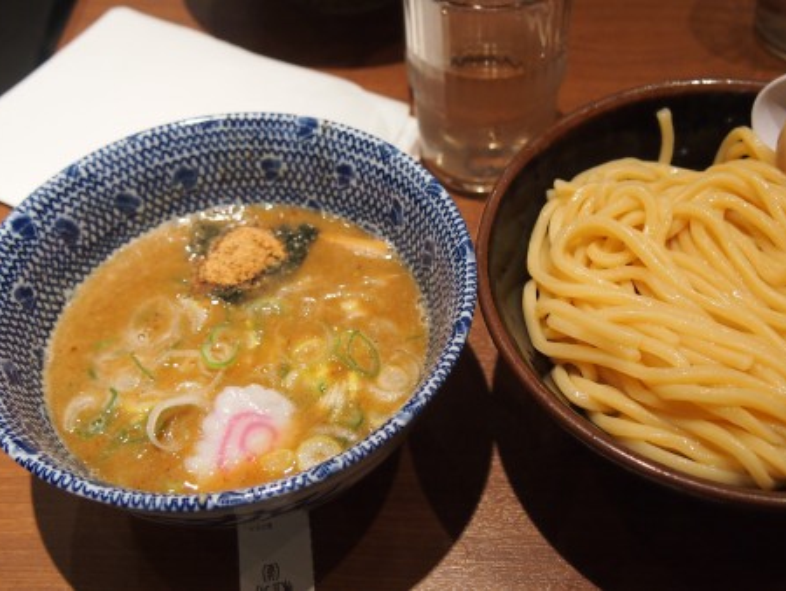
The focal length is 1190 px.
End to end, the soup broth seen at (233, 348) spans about 13.4 centimetres.
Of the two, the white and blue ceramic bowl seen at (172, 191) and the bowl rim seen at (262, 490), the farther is the white and blue ceramic bowl.
